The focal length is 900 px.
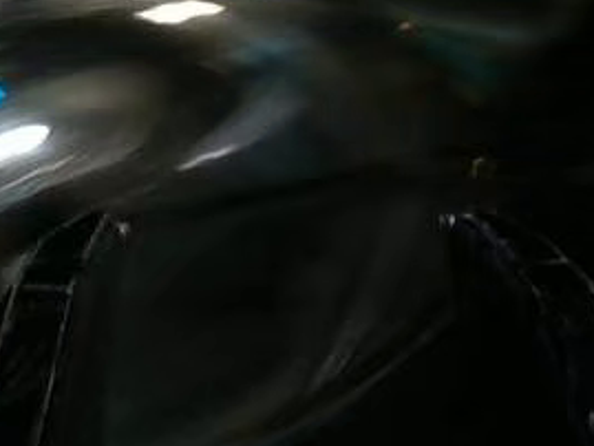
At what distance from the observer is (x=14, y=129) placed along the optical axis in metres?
0.192

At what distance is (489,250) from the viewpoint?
0.100 metres

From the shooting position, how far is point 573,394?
80 mm

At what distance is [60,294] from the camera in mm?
87

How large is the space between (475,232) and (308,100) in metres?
0.108

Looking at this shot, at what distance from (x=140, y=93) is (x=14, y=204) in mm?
40

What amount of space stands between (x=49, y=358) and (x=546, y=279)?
1.91 inches

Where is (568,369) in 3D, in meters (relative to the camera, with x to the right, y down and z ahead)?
(0.024, 0.013, 0.082)

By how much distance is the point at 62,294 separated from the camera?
87 millimetres

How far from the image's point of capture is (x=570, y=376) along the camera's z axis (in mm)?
81

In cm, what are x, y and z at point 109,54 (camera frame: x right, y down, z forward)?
(-4.5, -4.1, 20.8)

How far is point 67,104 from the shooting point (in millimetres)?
198

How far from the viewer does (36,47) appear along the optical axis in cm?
20.6

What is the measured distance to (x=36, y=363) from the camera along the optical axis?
0.080 metres

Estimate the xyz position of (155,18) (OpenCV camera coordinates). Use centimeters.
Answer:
(-3.5, -5.1, 21.7)
